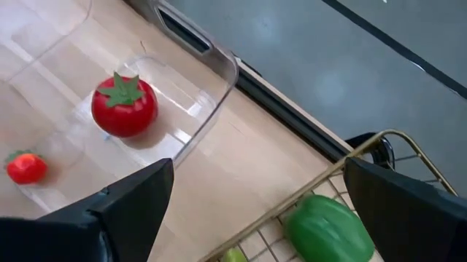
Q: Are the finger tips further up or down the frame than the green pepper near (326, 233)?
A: up
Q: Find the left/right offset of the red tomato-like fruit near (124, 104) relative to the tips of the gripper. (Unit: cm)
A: 12.3 centimeters to the left
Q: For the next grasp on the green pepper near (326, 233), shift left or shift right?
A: right
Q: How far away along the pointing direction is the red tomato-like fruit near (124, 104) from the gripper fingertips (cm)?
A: approximately 14.2 centimeters
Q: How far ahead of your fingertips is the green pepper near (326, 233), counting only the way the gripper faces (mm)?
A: approximately 85 millimeters
